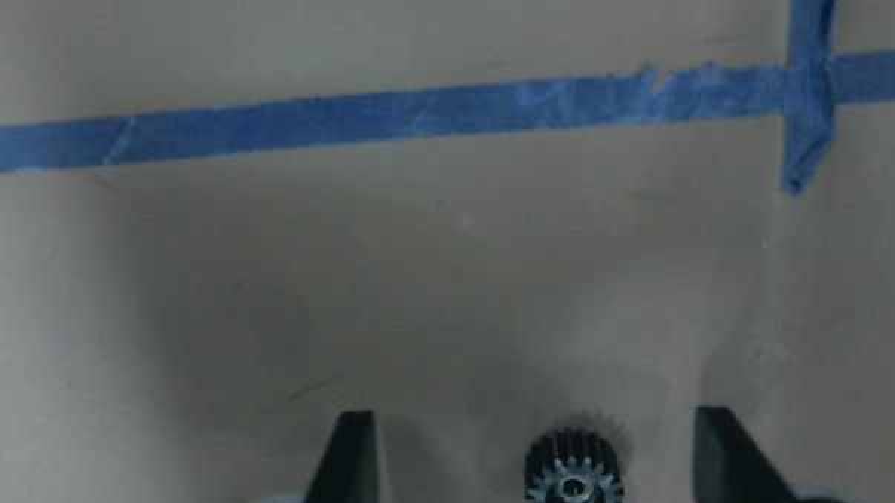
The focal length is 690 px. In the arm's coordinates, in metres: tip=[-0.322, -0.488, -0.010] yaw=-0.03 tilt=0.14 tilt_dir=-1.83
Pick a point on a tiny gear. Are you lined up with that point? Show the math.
Tiny gear: pixel (572, 471)
Spot straight below the gripper: (532, 437)
Error right in the image ~ 0.008 m
Error up in the image ~ -0.004 m
Image right, in the arm's axes = (cos(yaw), sin(yaw)) = (cos(-0.03), sin(-0.03)) = (1.000, -0.030)
Image up, in the arm's axes = (-sin(yaw), cos(yaw)) = (0.030, 1.000)
Move = error right * image right + error up * image up = 0.008 * (1.000, -0.030) + (-0.004) * (0.030, 1.000) = (0.008, -0.004) m
Target = tip + move = (-0.322, -0.488) + (0.008, -0.004) = (-0.314, -0.492) m
Distance to move = sqrt(0.008**2 + (-0.004)**2) = 0.009 m
Lined up (within 0.02 m)? 0.009 < 0.02, so yes
